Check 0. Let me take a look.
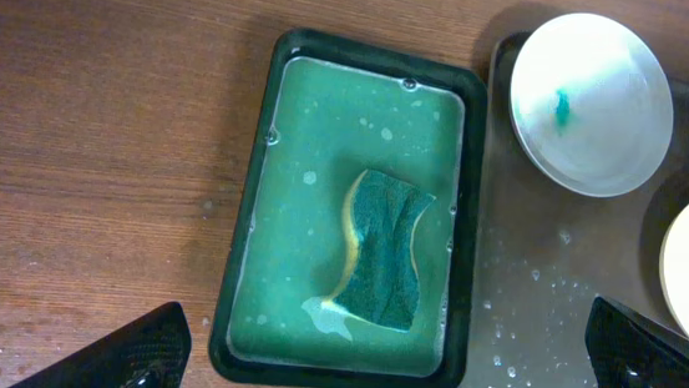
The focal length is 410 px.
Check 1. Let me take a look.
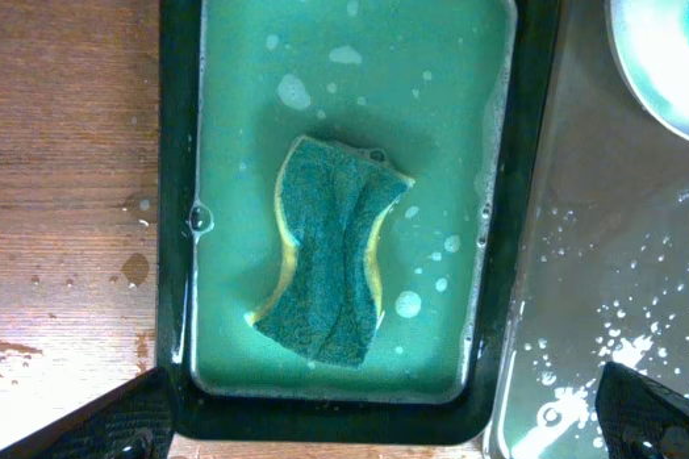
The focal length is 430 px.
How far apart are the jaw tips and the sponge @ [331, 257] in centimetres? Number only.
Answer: 14.5
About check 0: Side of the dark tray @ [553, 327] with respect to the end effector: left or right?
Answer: right
